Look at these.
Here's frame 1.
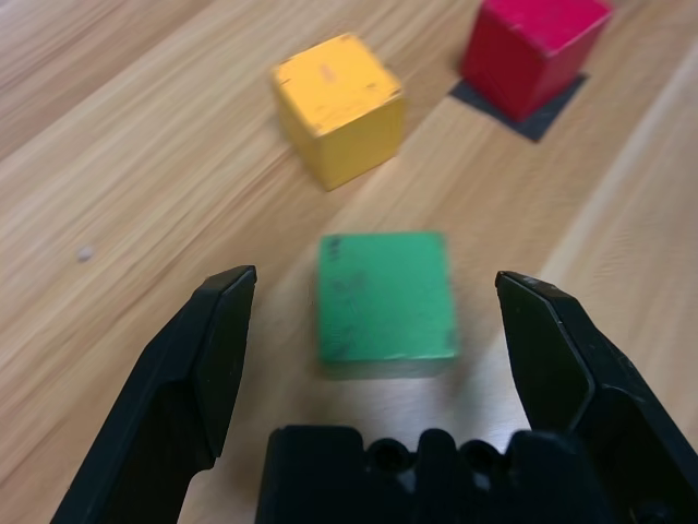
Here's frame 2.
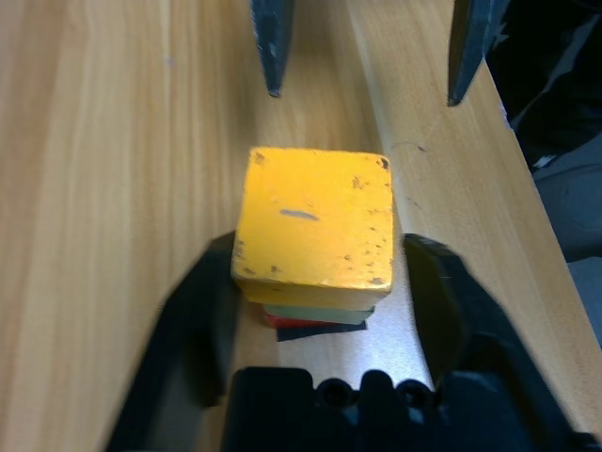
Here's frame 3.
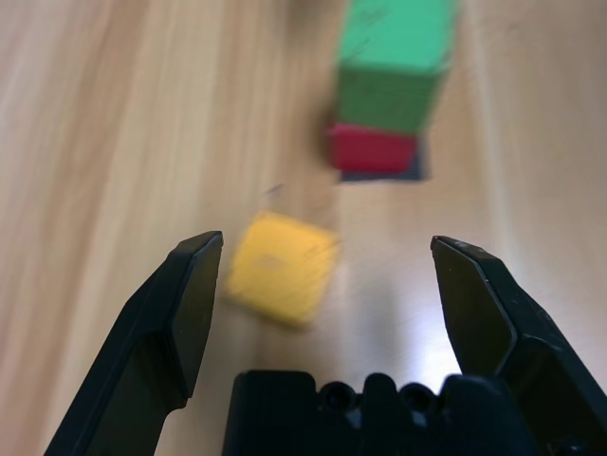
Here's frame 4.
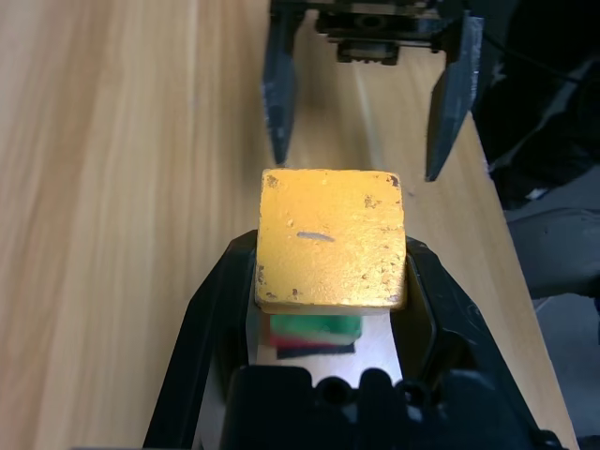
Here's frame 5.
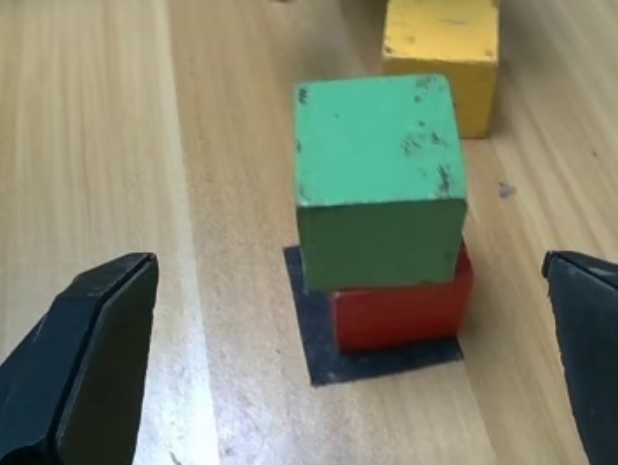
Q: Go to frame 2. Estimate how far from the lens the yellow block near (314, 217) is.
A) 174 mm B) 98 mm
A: B) 98 mm
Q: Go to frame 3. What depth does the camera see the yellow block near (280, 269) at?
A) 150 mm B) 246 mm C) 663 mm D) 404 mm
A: A) 150 mm
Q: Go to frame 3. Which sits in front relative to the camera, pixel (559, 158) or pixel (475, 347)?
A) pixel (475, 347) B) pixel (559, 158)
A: A) pixel (475, 347)
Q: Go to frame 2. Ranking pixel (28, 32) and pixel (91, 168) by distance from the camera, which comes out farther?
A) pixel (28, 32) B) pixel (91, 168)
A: A) pixel (28, 32)
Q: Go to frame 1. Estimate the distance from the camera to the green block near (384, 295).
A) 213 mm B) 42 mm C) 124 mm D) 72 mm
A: C) 124 mm
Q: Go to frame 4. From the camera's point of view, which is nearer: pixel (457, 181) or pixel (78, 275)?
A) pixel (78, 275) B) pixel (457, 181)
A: A) pixel (78, 275)
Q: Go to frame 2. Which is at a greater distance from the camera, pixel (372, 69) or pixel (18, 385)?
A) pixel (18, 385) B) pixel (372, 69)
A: B) pixel (372, 69)
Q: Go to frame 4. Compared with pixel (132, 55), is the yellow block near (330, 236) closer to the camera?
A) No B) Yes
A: B) Yes
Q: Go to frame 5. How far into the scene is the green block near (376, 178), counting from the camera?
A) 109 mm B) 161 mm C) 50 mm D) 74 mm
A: B) 161 mm
